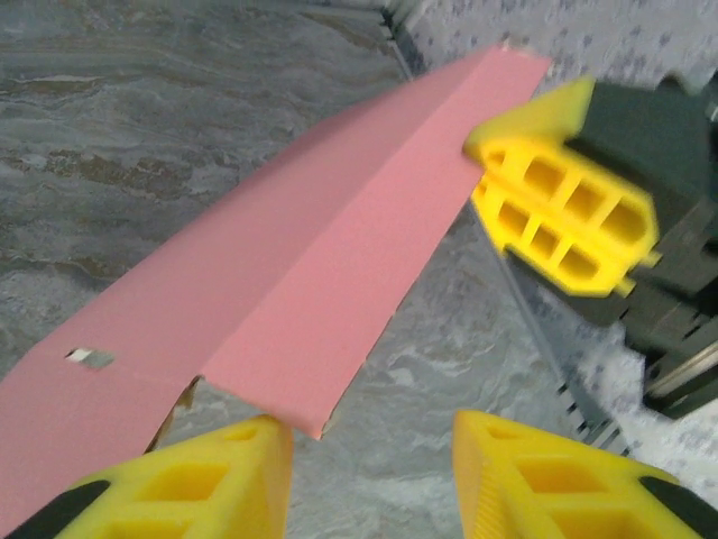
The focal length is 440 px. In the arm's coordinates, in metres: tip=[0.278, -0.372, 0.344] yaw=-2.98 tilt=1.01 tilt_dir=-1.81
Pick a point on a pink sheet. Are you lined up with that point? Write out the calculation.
Pink sheet: pixel (270, 298)
Spot straight below the gripper: (157, 468)
Error right in the picture ~ -0.022 m (measured in the arm's xy plane; from this camera angle, the point appears right of the landing spot)
Error up in the picture ~ 0.030 m
Picture right, in the arm's axes = (cos(yaw), sin(yaw)) = (cos(-2.98), sin(-2.98)) = (-0.987, -0.161)
Picture up, in the arm's axes = (-sin(yaw), cos(yaw)) = (0.161, -0.987)
Move = error right * picture right + error up * picture up = -0.022 * (-0.987, -0.161) + 0.030 * (0.161, -0.987) = (0.027, -0.026) m
Goal = tip + move = (0.278, -0.372) + (0.027, -0.026) = (0.305, -0.398) m
Length of the move = sqrt(0.027**2 + (-0.026)**2) = 0.037 m
Lined up (within 0.02 m)? 0.037 >= 0.02, so no
